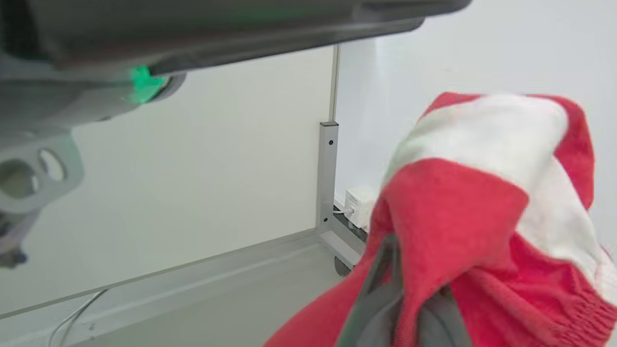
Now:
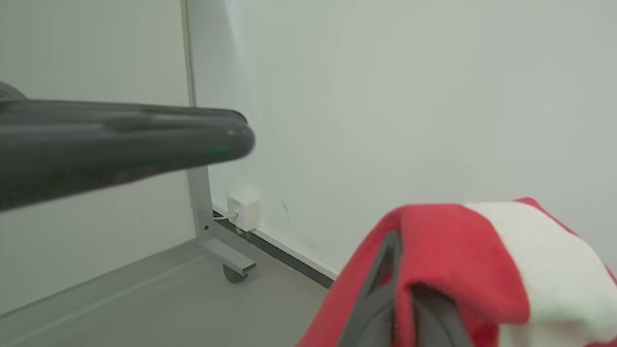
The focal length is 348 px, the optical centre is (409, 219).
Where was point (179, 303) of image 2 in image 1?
[294, 287]
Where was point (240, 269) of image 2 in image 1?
[349, 264]
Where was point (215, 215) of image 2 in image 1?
[334, 209]
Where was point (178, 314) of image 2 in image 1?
[292, 297]
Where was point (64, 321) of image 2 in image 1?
[199, 286]
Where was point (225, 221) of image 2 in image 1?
[341, 215]
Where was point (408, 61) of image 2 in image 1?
[566, 78]
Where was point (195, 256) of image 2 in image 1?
[311, 244]
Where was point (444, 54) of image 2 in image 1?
[612, 73]
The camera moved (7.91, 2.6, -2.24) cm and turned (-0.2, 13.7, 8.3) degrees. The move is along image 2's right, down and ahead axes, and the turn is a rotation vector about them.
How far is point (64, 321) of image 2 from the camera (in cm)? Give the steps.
In image 1: (199, 286)
Lens distortion: too large to triangulate
Depth by eye ~ 71.4 cm
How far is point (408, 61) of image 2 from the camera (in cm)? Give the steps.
In image 1: (566, 78)
Lens distortion: small
With the camera's turn undone = (566, 78) rotated by (0.2, -13.7, -8.3) degrees = (454, 72)
Disparity in x = 454 - 408 = 46 px
Pixels from centre = 454 - 409 = 45 px
Depth = (focal length * move right - pixels from centre * move ahead) / disparity = (348 * 7.91 - 45 * (-2.24)) / 46 = (2752.68 - (-100.8)) / 46 = 2853.48 / 46 = 62.0 cm
